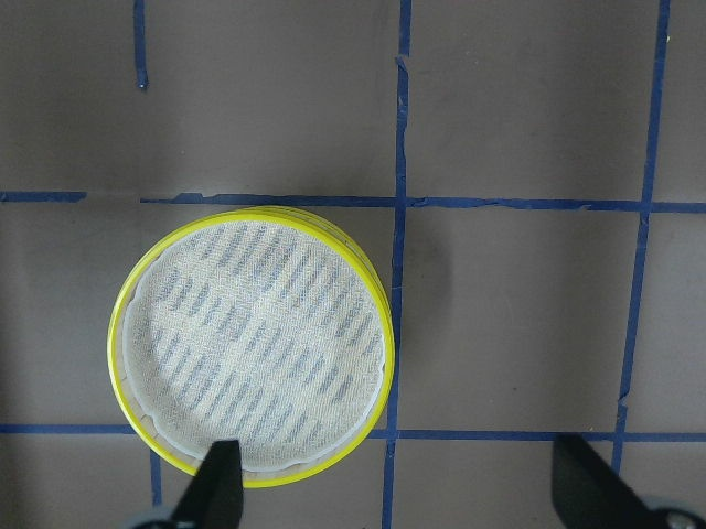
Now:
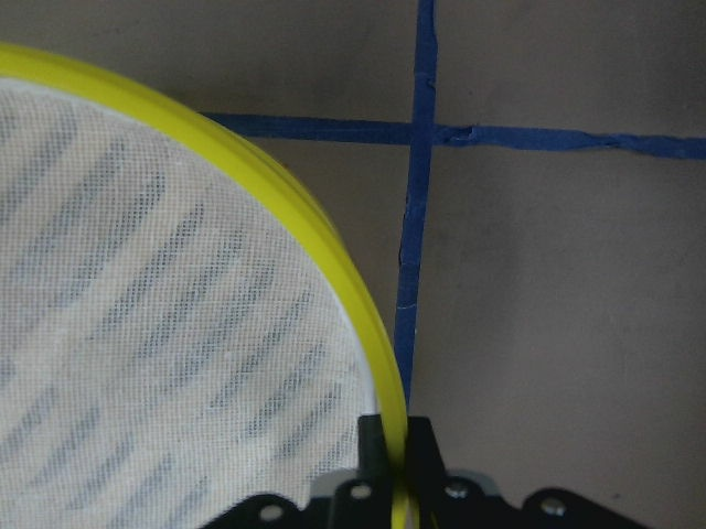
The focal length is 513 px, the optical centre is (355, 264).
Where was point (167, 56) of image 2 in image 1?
[278, 169]
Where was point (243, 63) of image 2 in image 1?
[314, 171]
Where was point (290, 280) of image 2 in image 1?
[346, 268]
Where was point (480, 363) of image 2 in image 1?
[435, 316]
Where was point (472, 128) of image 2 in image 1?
[425, 198]
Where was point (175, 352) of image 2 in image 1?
[299, 299]
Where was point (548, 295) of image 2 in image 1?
[468, 280]
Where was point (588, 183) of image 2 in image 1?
[483, 223]
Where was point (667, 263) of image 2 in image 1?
[527, 262]
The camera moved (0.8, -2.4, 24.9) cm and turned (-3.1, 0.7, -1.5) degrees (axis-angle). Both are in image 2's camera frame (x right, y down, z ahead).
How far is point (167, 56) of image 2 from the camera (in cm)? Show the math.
Same point in image 1: (278, 169)
Lens distortion: small
Corrected for the turn = (278, 169) rotated by (3.1, -0.7, 1.5) degrees = (274, 138)
Parallax in x = 274 - 167 = 107 px
Pixels from centre = 274 - 355 = -81 px
Depth = (focal length * move right - pixels from centre * move ahead) / parallax = (513 * 0.8 - (-81) * 24.9) / 107 = (410.4 - (-2016.9)) / 107 = 2427.3 / 107 = 22.7 cm
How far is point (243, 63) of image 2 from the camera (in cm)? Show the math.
Same point in image 1: (314, 171)
Lens distortion: small
Corrected for the turn = (314, 171) rotated by (3.1, -0.7, 1.5) degrees = (310, 141)
Parallax in y = 141 - 63 = 78 px
Pixels from centre = 141 - 264 = -123 px
Depth = (focal length * move down - pixels from centre * move ahead) / parallax = (513 * (-2.4) - (-123) * 24.9) / 78 = (-1231.2 - (-3062.7)) / 78 = 1831.5 / 78 = 23.5 cm
